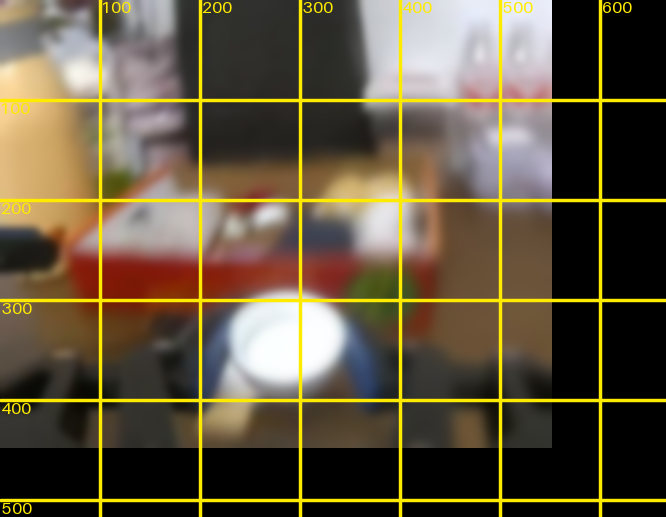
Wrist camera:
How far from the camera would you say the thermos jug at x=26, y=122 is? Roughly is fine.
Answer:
43 cm.
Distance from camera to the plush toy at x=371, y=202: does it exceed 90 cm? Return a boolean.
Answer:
False
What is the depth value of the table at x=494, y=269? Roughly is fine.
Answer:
40 cm.
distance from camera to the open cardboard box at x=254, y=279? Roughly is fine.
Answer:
35 cm.
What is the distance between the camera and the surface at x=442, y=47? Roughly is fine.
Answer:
58 cm.
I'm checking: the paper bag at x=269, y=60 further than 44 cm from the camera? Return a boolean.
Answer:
True
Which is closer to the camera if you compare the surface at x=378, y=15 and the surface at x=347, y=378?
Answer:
The surface at x=347, y=378.
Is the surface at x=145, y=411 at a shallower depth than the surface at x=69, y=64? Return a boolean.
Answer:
True
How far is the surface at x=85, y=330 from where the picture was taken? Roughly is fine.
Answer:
40 cm.
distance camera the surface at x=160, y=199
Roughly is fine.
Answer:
55 cm.
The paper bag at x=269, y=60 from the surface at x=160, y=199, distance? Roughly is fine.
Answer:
22 cm.
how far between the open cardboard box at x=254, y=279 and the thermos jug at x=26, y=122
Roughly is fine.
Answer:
30 cm.
